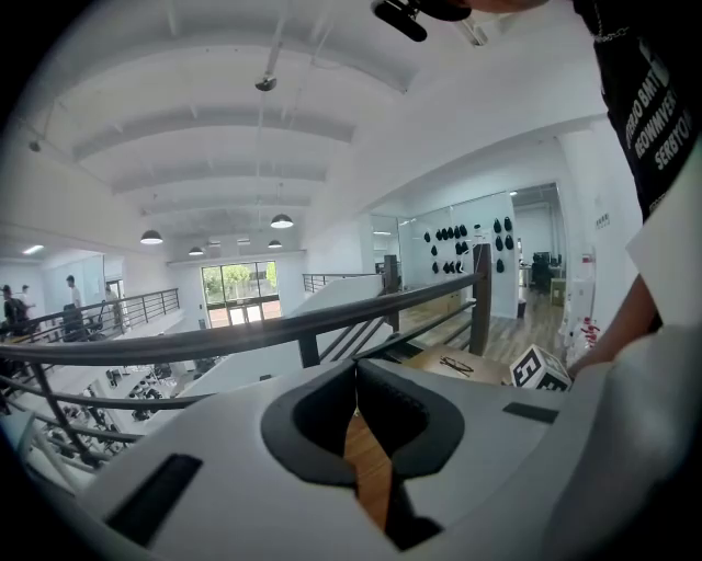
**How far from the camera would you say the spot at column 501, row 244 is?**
2.42 m.

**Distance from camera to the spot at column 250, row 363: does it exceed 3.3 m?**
No.

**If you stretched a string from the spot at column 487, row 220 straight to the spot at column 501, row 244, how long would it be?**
0.54 m.

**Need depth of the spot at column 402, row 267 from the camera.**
4.11 m.

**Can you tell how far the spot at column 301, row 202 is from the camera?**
5.06 m.

